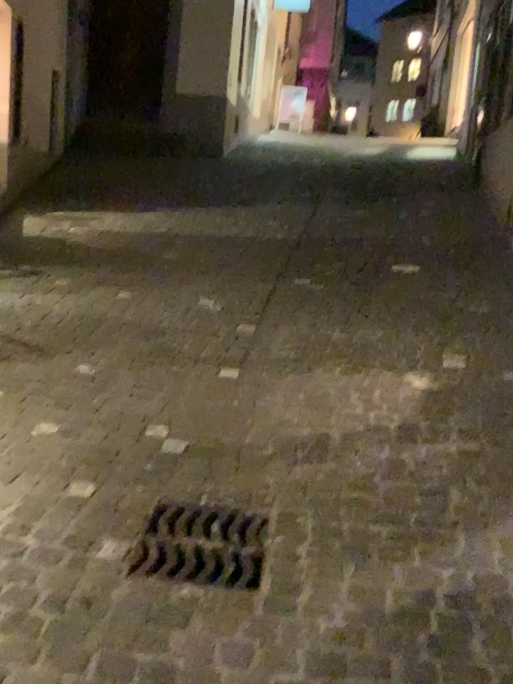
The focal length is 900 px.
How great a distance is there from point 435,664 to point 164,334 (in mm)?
2652

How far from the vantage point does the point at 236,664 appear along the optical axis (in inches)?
82.4

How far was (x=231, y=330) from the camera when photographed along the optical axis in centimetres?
463

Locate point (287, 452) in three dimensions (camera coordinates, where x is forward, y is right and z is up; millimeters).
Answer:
(3318, 111, -405)

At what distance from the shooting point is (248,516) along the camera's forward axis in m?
2.85

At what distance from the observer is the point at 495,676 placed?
2104 millimetres

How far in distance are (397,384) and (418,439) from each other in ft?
1.90

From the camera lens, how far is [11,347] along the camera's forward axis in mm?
4111

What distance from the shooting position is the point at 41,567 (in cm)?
241

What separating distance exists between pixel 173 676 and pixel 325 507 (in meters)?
1.01

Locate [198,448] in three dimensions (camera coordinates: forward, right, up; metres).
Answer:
(3.31, -0.21, -0.39)

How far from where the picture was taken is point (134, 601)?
2.31 metres

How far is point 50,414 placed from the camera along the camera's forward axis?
344cm

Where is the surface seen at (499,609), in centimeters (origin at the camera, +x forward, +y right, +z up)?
(237, 62, -69)

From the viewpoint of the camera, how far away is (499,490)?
303 cm
